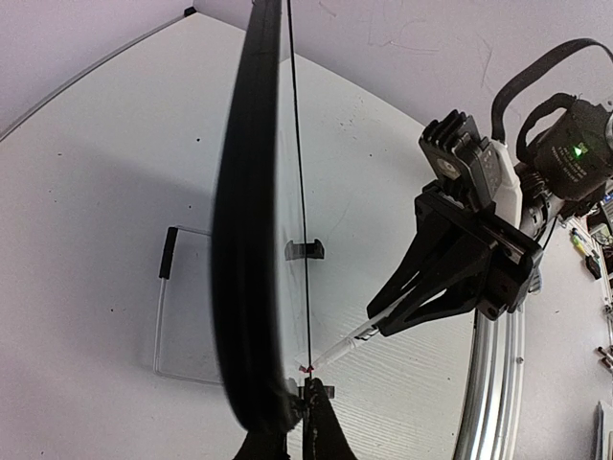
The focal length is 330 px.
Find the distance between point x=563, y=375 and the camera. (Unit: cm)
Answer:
It's about 41.7 centimeters away.
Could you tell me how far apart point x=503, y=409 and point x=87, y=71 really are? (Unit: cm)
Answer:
It's about 81.7 centimeters.
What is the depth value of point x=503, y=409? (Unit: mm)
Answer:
Roughly 339 millimeters from the viewpoint.
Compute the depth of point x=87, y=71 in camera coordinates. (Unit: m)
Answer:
Point x=87, y=71 sits about 0.422 meters away.
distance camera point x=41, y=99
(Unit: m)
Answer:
It's about 0.371 meters away.
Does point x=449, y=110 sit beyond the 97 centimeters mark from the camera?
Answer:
No
